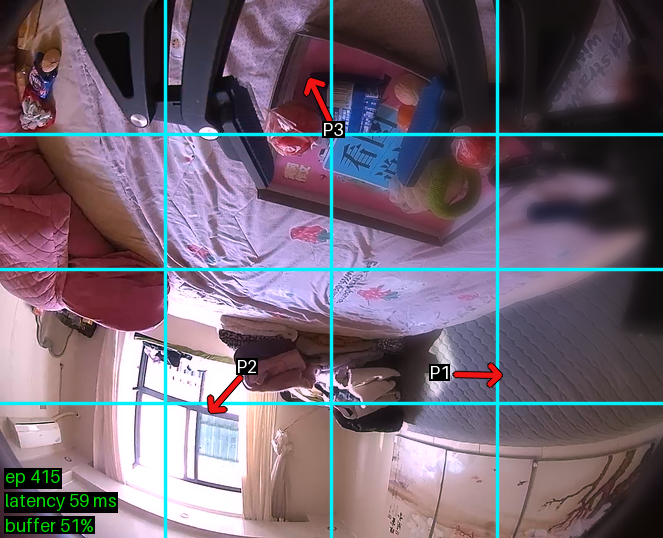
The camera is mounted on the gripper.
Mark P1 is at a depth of 0.734 meters.
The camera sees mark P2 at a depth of 2.516 meters.
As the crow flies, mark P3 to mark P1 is 1.064 meters.
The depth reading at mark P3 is 0.194 meters.
